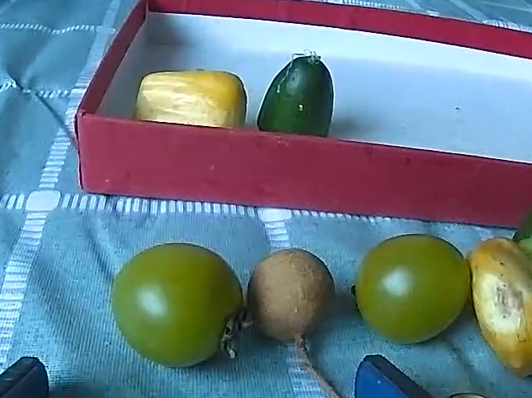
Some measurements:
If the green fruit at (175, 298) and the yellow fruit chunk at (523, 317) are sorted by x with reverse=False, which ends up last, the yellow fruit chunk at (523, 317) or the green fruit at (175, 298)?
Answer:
the yellow fruit chunk
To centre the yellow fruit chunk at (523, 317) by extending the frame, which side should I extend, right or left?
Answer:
right
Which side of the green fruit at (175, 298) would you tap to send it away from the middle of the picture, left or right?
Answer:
right
